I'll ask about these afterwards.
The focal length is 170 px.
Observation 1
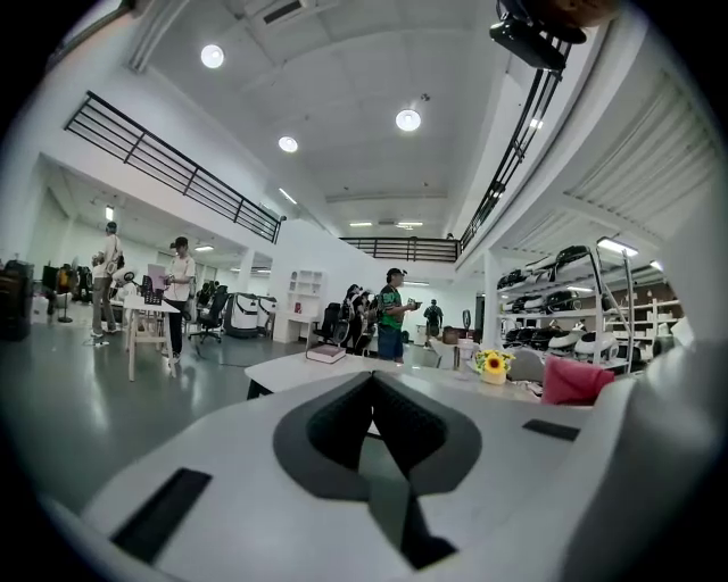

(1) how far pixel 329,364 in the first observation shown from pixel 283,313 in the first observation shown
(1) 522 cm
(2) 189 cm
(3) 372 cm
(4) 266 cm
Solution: (3) 372 cm
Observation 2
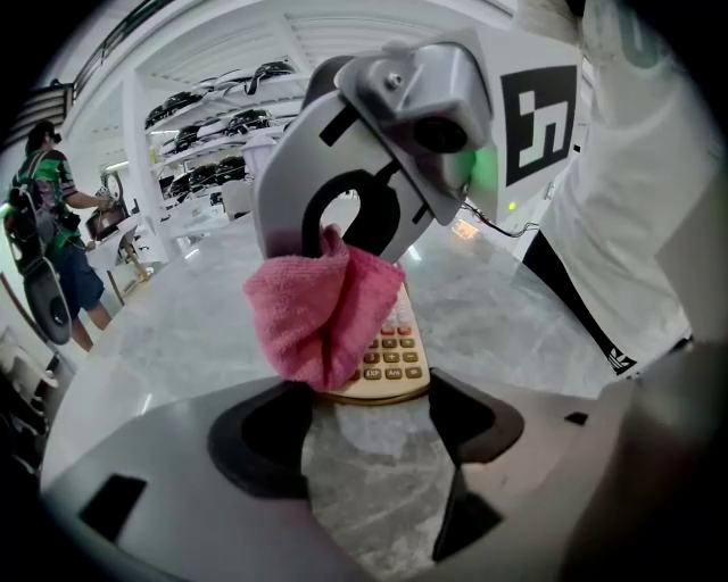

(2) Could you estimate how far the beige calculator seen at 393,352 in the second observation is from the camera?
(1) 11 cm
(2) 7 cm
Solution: (1) 11 cm
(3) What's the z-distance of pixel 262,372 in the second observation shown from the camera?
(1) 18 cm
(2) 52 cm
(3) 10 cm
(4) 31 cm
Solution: (3) 10 cm
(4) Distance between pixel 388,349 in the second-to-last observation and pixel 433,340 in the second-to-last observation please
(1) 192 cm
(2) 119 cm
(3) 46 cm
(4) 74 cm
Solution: (4) 74 cm
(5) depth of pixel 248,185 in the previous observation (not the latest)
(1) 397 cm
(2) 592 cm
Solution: (1) 397 cm
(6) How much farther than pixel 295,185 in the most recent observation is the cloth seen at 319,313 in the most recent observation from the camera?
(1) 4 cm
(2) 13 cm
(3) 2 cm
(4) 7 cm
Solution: (3) 2 cm
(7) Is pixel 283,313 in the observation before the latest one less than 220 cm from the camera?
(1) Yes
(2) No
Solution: (2) No
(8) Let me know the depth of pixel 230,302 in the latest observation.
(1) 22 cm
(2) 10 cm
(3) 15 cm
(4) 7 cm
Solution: (3) 15 cm
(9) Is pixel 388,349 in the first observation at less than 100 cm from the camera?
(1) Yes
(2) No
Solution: (2) No
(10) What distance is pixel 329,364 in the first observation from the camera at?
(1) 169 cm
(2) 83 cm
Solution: (2) 83 cm
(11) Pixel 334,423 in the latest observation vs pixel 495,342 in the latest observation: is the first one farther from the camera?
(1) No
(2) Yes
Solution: (1) No
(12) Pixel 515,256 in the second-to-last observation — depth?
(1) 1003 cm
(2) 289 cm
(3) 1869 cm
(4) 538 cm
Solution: (2) 289 cm
